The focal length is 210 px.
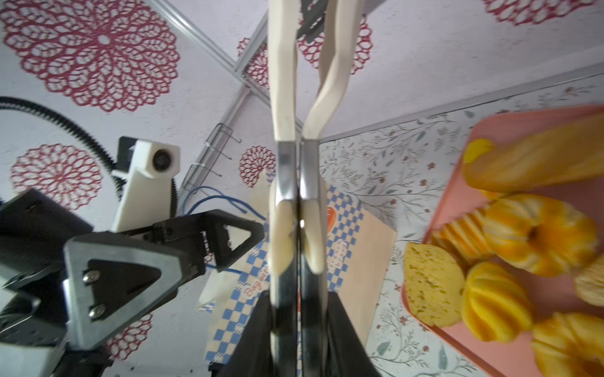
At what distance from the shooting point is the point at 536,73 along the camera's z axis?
39.6cm

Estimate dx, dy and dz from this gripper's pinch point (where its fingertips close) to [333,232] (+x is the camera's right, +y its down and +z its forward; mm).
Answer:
(60, 30, 277)

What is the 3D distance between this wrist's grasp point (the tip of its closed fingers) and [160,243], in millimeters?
169

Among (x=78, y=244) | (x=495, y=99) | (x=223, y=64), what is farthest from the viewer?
(x=223, y=64)

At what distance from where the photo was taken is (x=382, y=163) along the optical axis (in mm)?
578

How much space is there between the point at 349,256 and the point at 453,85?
0.444m

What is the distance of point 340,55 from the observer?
65 millimetres

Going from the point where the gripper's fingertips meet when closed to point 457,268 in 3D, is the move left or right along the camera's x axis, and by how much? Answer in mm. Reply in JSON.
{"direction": "right", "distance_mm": 222}

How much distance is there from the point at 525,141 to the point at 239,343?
401 mm

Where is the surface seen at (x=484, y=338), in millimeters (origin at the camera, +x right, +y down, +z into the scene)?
(216, 171, 246)

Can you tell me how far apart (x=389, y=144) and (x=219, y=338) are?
559mm

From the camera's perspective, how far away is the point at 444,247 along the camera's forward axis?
333 mm

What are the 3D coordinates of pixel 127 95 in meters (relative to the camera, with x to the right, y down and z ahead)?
(-0.520, -0.248, 0.632)

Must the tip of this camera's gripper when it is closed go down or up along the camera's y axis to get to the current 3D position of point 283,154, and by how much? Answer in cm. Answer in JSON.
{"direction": "up", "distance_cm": 6.0}

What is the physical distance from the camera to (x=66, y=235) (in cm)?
19.3

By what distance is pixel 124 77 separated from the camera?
62.8cm

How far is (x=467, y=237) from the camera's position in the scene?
31.4 cm

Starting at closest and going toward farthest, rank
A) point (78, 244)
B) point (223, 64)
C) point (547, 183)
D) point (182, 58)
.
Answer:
point (78, 244) → point (547, 183) → point (182, 58) → point (223, 64)

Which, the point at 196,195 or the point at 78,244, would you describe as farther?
the point at 196,195

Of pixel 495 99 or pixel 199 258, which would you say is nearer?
pixel 199 258

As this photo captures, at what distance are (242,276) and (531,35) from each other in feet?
1.974

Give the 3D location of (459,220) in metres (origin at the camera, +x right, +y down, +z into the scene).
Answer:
(0.256, 0.057, 0.339)

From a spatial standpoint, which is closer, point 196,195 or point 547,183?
point 547,183

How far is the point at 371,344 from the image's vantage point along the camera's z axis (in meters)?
0.385

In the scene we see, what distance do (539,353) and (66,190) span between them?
37.55 inches

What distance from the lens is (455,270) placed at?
0.298 metres

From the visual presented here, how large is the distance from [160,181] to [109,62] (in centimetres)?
66.4
